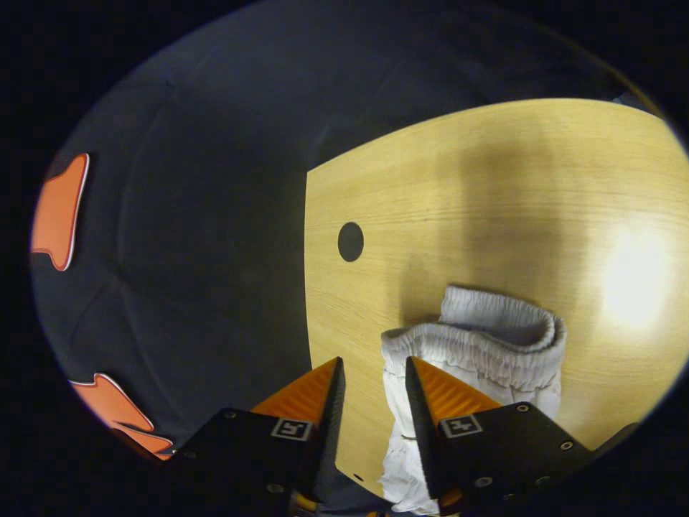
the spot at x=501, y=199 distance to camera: 6 inches
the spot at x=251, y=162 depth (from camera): 16 inches
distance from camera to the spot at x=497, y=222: 7 inches
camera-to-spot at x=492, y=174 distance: 7 inches
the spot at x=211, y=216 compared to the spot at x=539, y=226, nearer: The spot at x=539, y=226
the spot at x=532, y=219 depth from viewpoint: 6 inches
